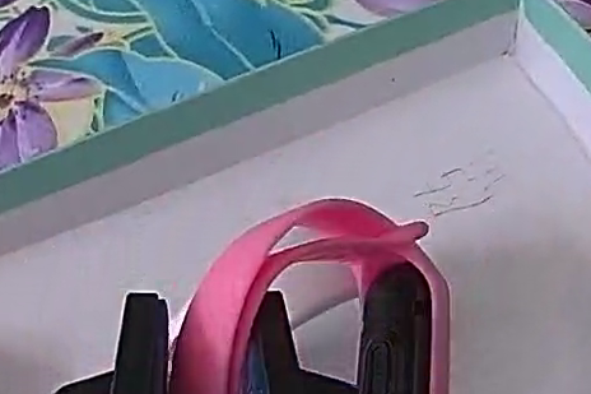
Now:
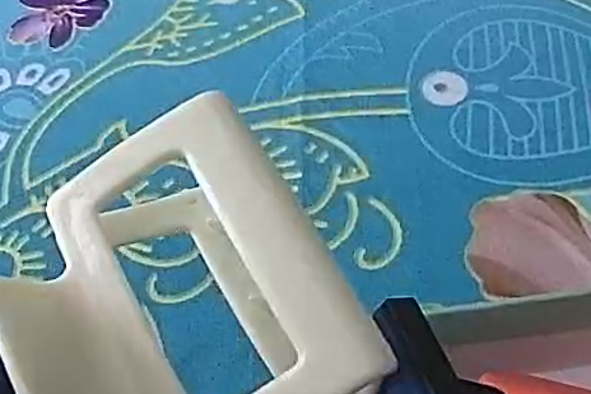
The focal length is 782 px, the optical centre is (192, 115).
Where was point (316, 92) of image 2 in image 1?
out of view
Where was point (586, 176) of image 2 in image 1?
out of view
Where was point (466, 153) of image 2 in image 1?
out of view
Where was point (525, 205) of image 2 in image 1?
out of view
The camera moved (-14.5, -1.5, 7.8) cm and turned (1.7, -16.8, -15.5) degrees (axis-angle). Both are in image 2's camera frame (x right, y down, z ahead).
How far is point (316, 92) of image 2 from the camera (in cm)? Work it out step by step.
In image 1: out of view, so can't triangulate
Depth: about 25.4 cm
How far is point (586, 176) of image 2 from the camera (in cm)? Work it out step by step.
In image 1: out of view, so can't triangulate
Depth: about 20.6 cm
